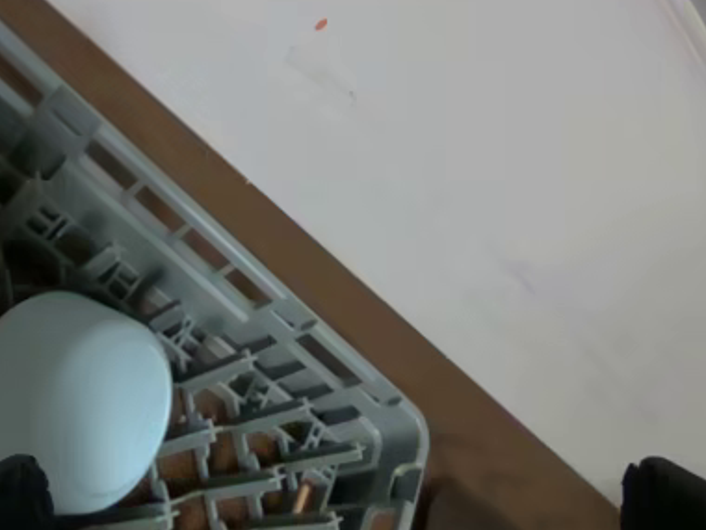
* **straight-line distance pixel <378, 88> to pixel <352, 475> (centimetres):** 30.7
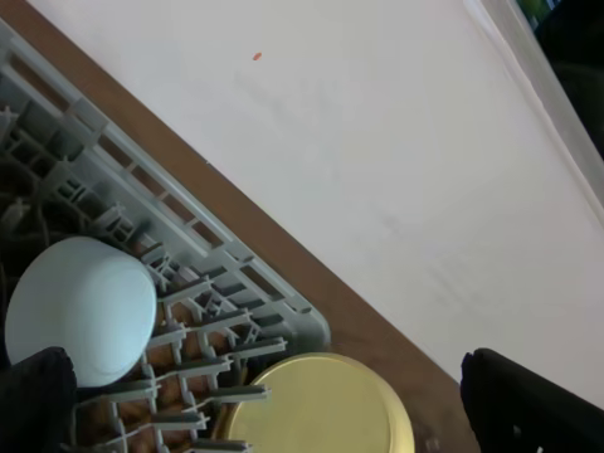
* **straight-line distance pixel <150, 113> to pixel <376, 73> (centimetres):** 28.5
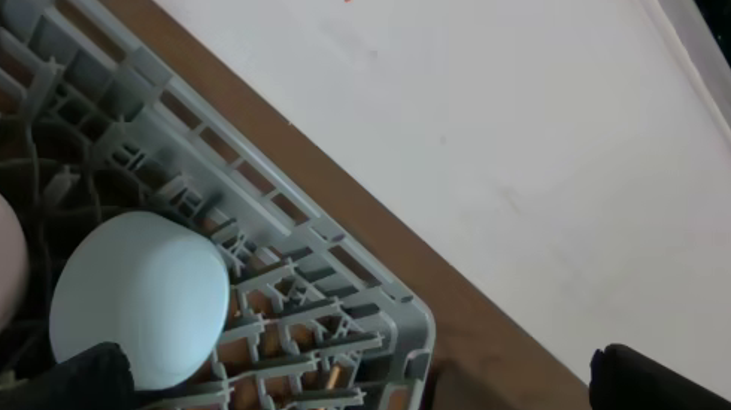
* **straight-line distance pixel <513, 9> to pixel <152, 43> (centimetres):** 34.2
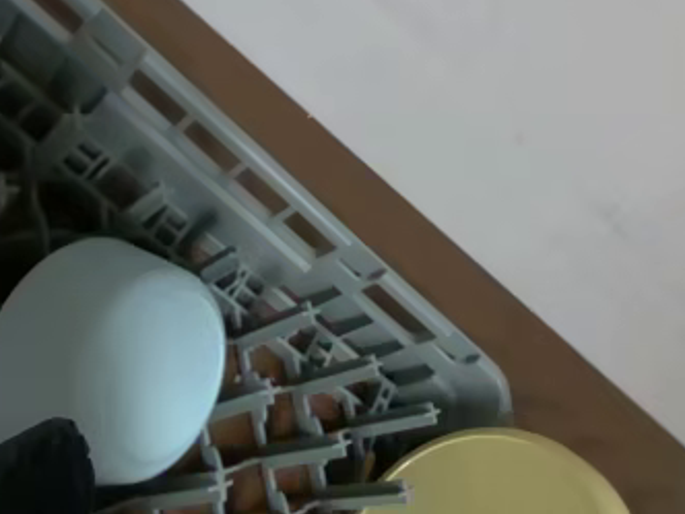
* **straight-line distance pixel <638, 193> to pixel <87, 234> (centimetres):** 40.9
